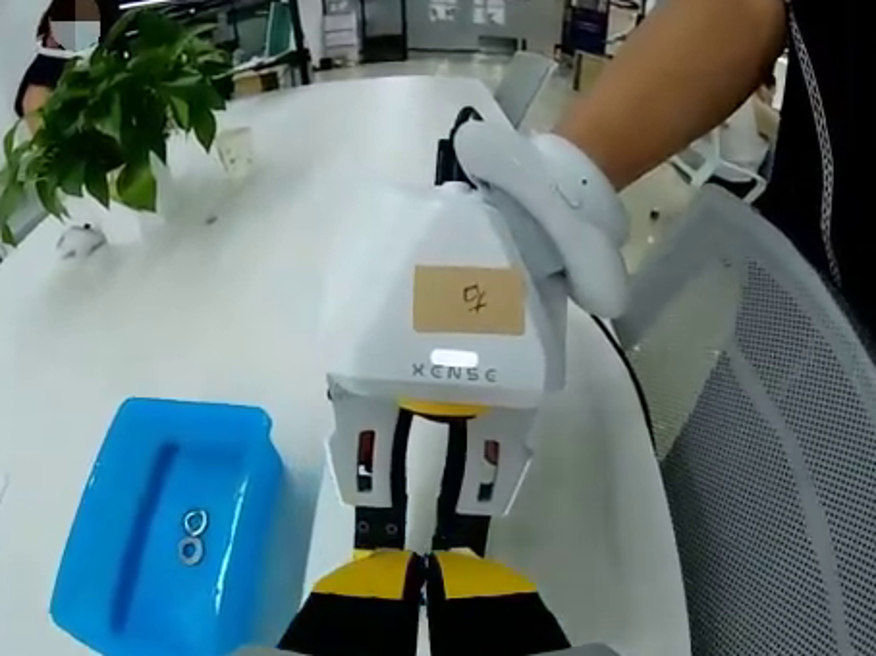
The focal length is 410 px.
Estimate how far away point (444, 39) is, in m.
4.490
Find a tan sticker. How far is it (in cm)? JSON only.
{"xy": [458, 300], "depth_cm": 9.1}
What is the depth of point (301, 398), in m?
0.295
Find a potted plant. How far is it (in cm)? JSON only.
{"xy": [153, 82], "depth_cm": 31.3}
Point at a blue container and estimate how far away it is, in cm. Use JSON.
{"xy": [166, 616], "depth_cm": 18.0}
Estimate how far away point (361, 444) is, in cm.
16.2
